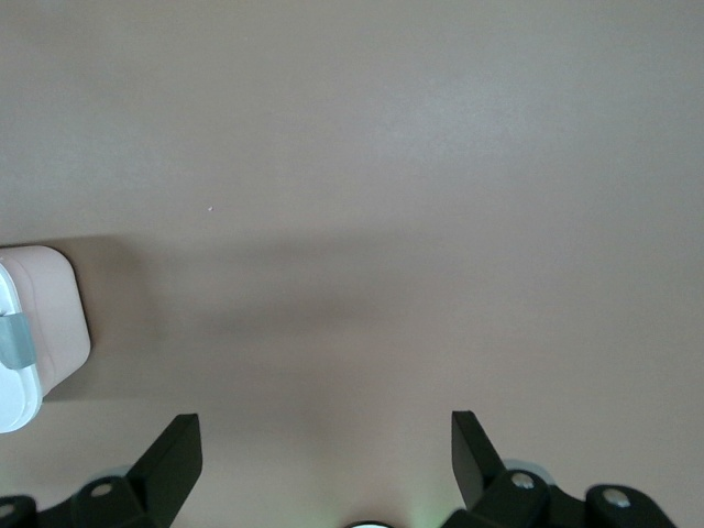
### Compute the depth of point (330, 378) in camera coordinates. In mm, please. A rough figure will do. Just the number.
634

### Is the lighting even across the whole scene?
No, there are soft shadows across the middle and left, while other areas look brighter.

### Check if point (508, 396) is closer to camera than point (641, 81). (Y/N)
N

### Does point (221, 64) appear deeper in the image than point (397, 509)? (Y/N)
N

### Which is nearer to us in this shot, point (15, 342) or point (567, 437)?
point (15, 342)

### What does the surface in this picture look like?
It's a plain, smooth, greyish-beige surface that is mostly bare.

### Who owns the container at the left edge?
I can't tell from the photo who it belongs to.

